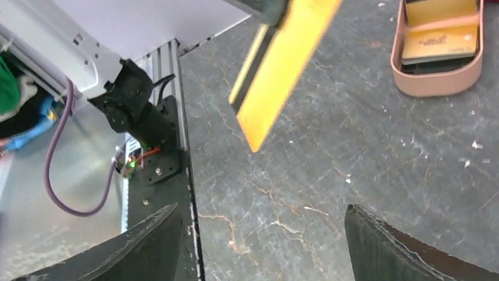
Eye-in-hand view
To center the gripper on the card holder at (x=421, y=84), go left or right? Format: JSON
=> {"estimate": "right"}
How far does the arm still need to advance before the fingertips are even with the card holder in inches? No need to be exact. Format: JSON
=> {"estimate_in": 11}
